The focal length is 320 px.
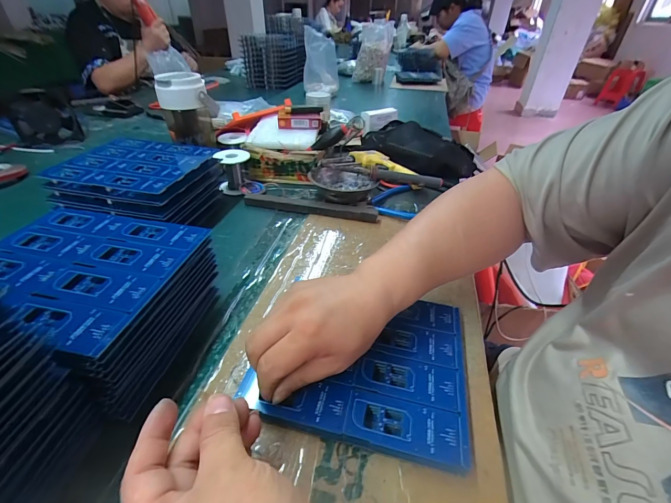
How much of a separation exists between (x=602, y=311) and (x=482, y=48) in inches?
78.71

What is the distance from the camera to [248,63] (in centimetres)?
133.2

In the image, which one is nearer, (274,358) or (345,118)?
(274,358)

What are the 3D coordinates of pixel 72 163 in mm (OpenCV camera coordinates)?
(-381, -128, 461)

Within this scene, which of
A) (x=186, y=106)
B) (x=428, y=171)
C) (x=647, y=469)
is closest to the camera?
(x=647, y=469)

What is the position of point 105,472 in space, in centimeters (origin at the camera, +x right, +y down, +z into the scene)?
(-17.7, 17.0, 24.4)

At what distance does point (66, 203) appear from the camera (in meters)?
0.451

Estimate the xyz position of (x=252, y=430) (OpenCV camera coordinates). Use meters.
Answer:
(-0.059, 0.127, 0.225)

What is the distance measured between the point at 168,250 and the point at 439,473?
1.012 ft

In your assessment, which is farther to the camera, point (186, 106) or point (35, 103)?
point (35, 103)

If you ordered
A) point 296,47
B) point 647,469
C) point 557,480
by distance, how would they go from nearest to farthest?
point 647,469 → point 557,480 → point 296,47

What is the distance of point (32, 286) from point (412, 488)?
0.350m

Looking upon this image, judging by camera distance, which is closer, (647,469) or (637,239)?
(647,469)

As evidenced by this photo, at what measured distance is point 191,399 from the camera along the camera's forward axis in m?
0.288

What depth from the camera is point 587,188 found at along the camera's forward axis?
0.276 m

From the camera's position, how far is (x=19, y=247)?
311 millimetres

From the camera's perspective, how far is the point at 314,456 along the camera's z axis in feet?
0.834

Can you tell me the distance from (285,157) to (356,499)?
1.733 feet

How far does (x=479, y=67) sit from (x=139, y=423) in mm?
2206

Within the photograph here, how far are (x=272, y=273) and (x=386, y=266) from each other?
192mm

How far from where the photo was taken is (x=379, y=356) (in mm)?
305

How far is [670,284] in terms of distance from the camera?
8.41 inches

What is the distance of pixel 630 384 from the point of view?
234 millimetres
